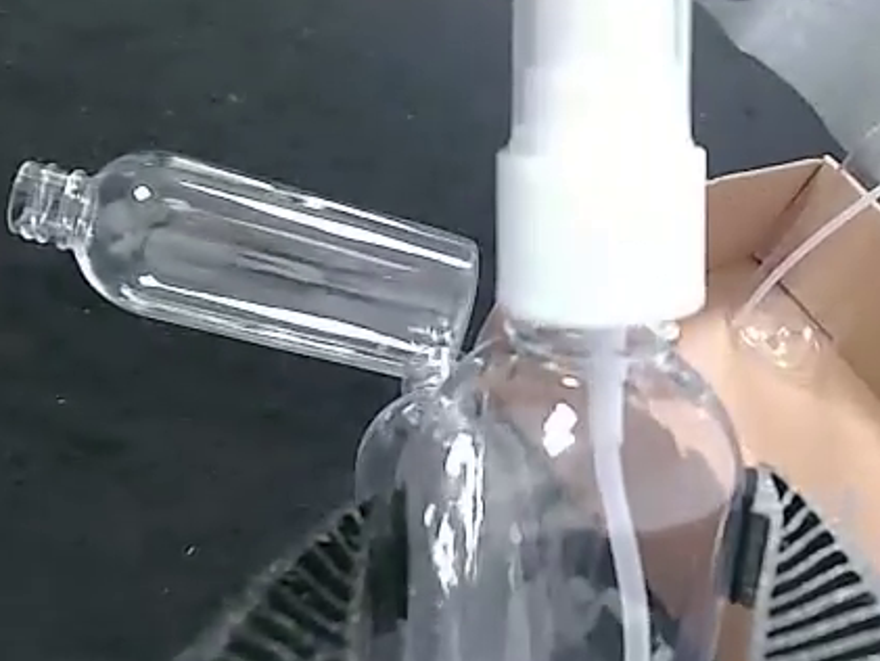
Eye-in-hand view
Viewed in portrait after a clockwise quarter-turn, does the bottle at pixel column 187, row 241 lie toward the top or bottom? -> top
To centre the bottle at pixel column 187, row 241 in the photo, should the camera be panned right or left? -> left
